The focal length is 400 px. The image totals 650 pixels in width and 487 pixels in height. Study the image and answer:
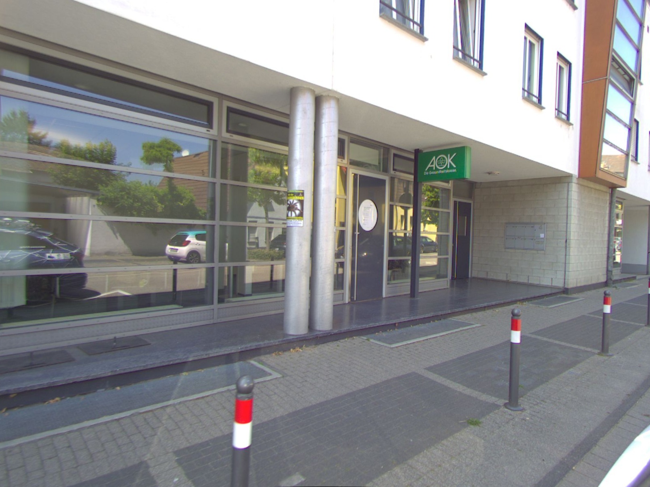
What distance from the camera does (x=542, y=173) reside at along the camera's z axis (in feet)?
35.2

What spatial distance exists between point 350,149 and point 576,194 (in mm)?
6706

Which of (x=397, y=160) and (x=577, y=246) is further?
(x=577, y=246)

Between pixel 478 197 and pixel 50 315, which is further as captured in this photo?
pixel 478 197

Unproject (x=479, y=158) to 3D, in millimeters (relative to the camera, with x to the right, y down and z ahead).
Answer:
(3374, -1794, 8761)

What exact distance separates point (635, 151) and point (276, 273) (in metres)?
13.5

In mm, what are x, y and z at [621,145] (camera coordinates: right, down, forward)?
(8219, -2609, 11134)

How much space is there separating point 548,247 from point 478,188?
2.61 metres

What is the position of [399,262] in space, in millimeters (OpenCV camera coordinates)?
(1680, 414, 9166)

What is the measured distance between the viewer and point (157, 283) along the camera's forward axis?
5.22 metres

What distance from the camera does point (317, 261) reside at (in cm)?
506

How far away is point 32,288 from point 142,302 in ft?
8.89

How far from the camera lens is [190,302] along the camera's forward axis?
6.57 metres

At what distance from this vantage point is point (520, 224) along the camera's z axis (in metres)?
11.6

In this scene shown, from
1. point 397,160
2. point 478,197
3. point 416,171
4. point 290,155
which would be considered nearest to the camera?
point 290,155

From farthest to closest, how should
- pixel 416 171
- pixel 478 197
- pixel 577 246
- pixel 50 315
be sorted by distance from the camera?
pixel 478 197, pixel 577 246, pixel 416 171, pixel 50 315

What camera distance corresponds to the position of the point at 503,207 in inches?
458

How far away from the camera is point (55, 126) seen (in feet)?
19.6

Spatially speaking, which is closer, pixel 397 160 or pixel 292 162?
pixel 292 162

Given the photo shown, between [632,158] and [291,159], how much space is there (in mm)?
14183

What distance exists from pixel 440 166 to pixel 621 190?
1025cm

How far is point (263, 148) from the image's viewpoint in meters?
5.60

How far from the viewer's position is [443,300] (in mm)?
7599
